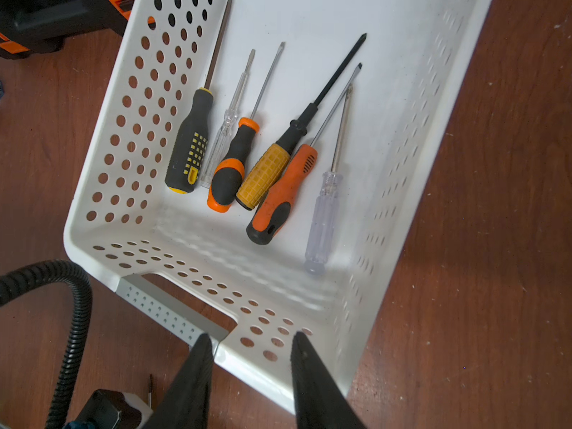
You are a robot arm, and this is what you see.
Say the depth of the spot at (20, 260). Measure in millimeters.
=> 276mm
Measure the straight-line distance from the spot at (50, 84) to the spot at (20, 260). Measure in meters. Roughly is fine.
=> 0.23m
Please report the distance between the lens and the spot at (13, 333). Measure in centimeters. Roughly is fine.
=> 27cm
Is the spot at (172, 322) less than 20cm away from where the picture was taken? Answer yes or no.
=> yes
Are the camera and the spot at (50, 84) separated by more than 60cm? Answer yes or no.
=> no
